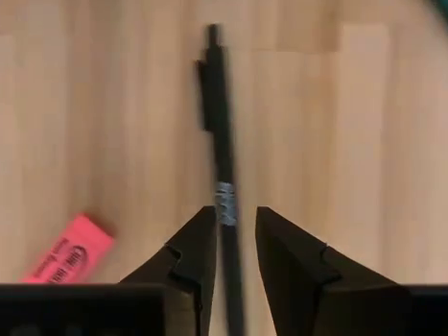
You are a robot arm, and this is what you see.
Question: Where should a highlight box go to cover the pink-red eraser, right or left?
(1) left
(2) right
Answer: (1)

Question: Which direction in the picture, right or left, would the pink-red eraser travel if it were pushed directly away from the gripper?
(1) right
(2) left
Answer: (2)

